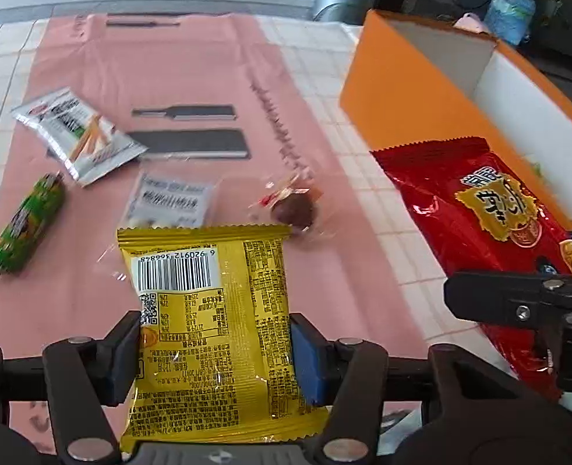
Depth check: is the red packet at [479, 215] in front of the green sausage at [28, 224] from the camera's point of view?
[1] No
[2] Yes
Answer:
2
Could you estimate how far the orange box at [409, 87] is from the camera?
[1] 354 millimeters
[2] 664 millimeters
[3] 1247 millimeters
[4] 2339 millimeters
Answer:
1
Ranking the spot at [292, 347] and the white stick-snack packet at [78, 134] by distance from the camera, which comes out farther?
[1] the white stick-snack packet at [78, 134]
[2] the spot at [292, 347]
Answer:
1
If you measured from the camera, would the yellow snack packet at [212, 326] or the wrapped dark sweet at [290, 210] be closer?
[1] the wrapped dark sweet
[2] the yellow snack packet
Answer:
2
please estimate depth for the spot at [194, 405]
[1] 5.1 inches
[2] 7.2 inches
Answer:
1
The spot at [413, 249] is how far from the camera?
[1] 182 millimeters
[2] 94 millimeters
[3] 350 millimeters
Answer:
3
